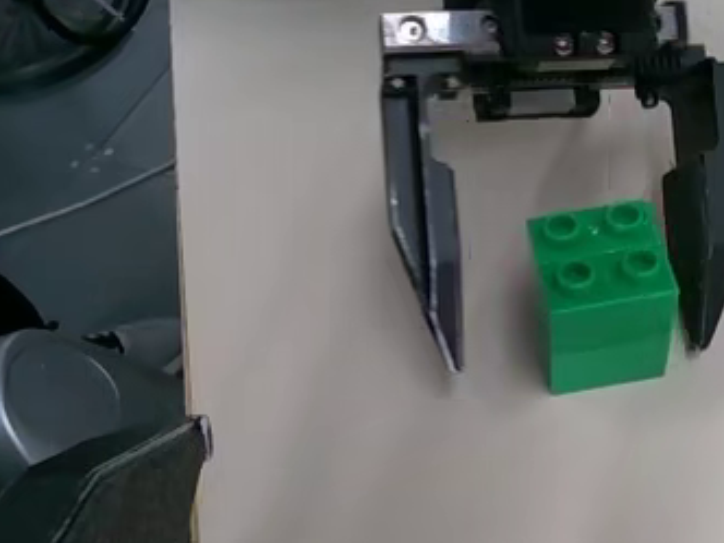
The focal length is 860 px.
In this picture, how far from the camera is the spot at pixel column 223, row 262? about 10.9 inches
How far is the spot at pixel column 544, row 515 from where the picture was taken? about 7.8 inches
Guess how far the spot at pixel column 439, row 387 is from the lens. about 9.0 inches
Please give distance of the spot at pixel column 199, row 22 from the spot at pixel column 258, row 258. about 5.4 inches
I want the depth gap: how far behind the spot at pixel column 59, row 478 is the spot at pixel column 258, row 258? about 7.8 inches
Where along the depth axis is the spot at pixel column 199, row 22, counting from the camera? about 14.5 inches
I'd like the distance from the camera to the spot at pixel column 565, row 127. about 11.1 inches
Distance of the spot at pixel column 544, row 515 relative to the spot at pixel column 565, row 127? about 5.3 inches
